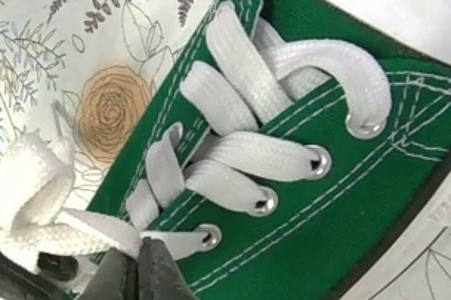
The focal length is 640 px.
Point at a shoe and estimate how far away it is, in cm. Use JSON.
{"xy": [317, 147], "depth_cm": 16.3}
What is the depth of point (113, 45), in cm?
25.4
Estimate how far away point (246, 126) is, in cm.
16.7
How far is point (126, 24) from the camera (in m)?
0.250
